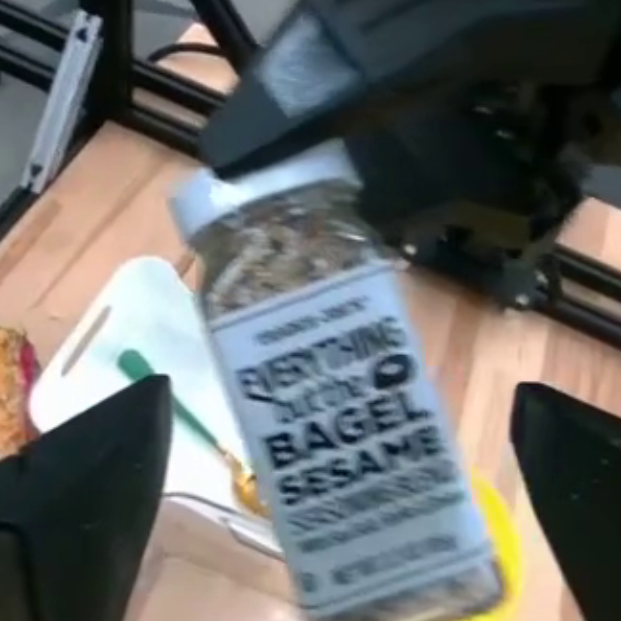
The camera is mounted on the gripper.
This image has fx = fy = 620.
If this image were projected onto a see-through screen, is the jar lid on the right or left for viewers behind the screen? -> right
To slide the jar lid toward the centre of the photo, which side of it should you push on, right or left? -> left
